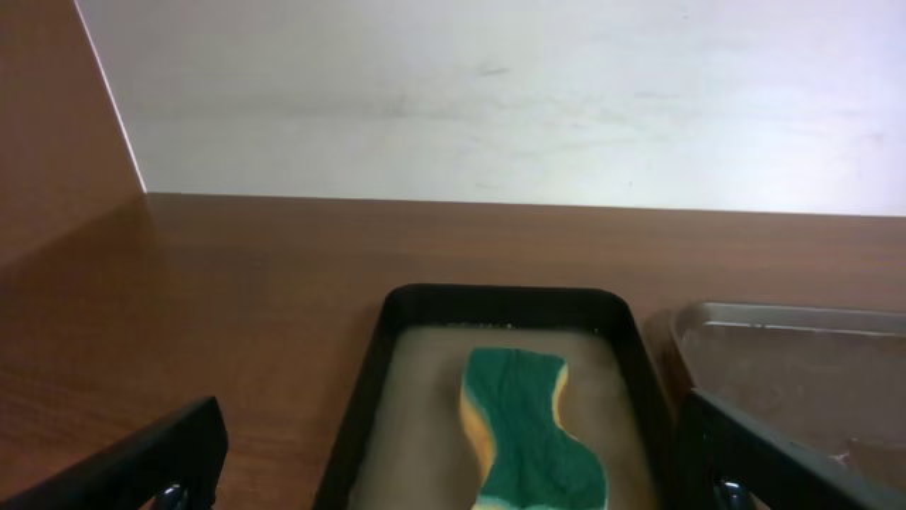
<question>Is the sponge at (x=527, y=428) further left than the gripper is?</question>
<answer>No.</answer>
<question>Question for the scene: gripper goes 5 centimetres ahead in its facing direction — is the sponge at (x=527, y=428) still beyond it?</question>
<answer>Yes.</answer>
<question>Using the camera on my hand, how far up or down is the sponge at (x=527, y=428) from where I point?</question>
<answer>That's 13.2 centimetres down, gripper frame.</answer>
